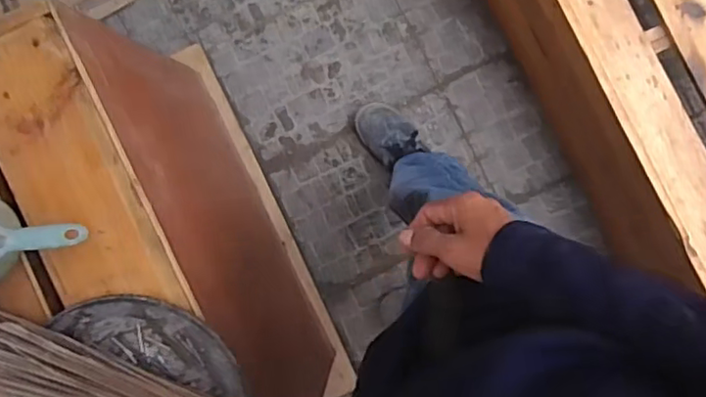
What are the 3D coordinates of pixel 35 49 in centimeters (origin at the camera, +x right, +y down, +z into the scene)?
(-38.1, -18.0, 73.0)

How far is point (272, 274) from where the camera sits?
1.132 metres

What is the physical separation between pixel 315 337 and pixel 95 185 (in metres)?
0.608

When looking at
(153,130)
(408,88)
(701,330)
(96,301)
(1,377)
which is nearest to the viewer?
(701,330)

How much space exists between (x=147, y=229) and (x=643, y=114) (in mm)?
726

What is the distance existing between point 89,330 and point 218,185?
36.0cm

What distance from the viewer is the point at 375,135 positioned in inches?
49.03

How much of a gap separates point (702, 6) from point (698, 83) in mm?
115

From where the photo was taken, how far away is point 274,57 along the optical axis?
132.9cm

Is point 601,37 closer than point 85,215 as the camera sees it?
No

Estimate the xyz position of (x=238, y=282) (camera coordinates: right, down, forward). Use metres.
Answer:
(-0.167, 0.120, 0.917)

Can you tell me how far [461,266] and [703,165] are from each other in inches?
25.24

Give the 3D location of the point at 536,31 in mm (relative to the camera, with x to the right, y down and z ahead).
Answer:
(339, -310, 1122)

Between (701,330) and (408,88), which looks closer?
(701,330)

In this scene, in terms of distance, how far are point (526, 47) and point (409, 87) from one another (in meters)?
0.257

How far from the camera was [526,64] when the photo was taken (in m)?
1.243

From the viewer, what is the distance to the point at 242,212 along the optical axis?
3.618ft

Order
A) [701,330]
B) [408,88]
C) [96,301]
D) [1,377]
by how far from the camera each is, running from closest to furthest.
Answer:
[701,330] → [1,377] → [96,301] → [408,88]

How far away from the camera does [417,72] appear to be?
1.321 m

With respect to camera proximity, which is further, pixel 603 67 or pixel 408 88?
pixel 408 88

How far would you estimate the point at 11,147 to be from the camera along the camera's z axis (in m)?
0.746

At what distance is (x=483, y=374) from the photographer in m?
0.374

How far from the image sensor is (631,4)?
0.922 meters
